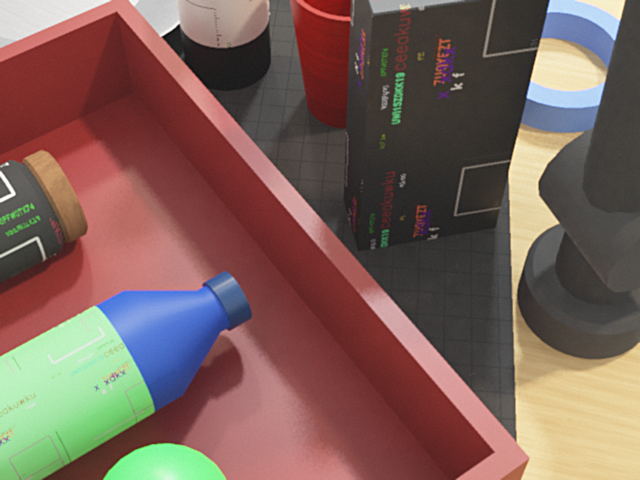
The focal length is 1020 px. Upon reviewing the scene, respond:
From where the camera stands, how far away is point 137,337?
0.508 m

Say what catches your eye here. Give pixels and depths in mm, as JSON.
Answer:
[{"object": "jar", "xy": [35, 213], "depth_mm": 567}]

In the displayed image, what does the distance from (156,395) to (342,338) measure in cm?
11.0

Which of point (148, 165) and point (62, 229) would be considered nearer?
point (62, 229)

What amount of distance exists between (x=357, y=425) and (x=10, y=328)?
0.674 ft

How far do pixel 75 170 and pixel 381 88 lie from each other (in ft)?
0.780

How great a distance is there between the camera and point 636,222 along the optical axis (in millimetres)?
486

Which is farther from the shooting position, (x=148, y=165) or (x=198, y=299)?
(x=148, y=165)

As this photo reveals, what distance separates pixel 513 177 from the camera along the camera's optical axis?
0.655 meters

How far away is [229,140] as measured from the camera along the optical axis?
571 millimetres

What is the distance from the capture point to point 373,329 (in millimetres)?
519

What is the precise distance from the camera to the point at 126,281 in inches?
23.69

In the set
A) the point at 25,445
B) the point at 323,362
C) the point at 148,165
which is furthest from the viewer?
the point at 148,165

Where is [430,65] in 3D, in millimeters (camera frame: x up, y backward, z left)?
(86, -501, -54)

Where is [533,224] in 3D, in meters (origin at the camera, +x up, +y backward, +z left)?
(0.010, -0.633, -0.132)

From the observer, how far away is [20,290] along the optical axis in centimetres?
59.8

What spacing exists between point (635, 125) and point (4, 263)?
0.342 metres

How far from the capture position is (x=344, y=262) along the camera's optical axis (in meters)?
0.523
